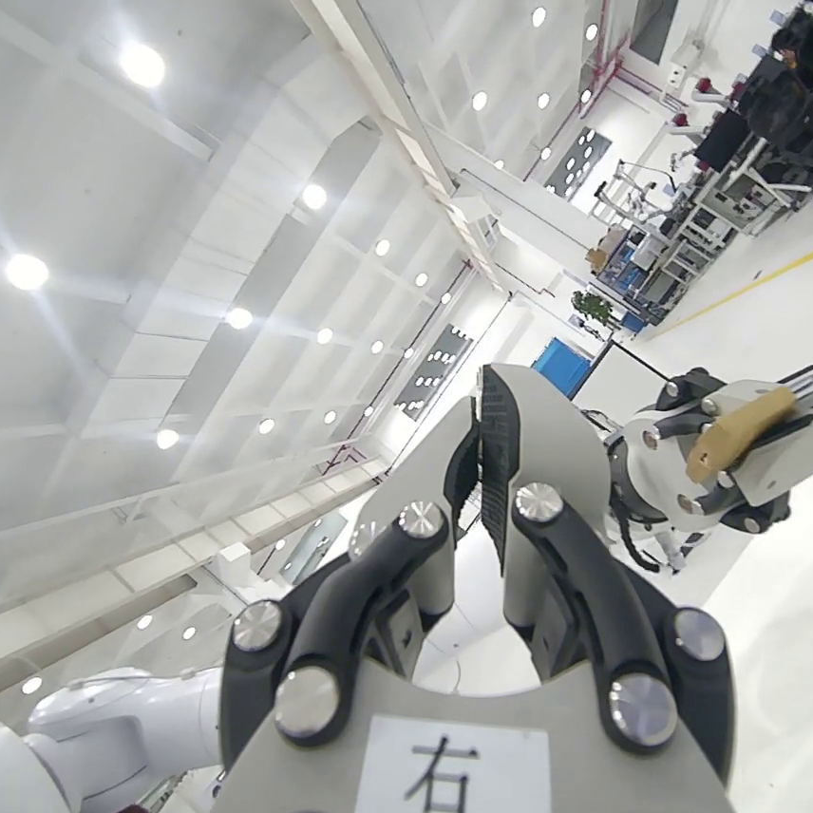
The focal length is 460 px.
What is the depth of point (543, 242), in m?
5.09
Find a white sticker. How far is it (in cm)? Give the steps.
Location: (429, 778)
Edge pixels: (362, 772), (550, 790)
Size in the image = sqrt((550 - 362)**2 + (790 - 772)**2) = 189 px
Actual size ~ 2.2 cm
Distance = focal length * actual size / size in the image = 460 * 2.2 / 189 = 5.4 cm
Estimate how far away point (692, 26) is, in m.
4.85
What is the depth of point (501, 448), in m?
0.11
